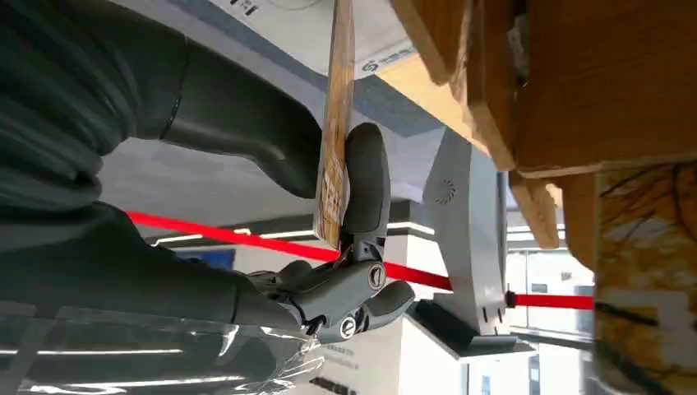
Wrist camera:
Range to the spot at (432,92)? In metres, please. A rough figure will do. 0.26
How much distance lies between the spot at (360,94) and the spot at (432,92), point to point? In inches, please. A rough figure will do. 54
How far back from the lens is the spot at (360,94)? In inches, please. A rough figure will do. 63
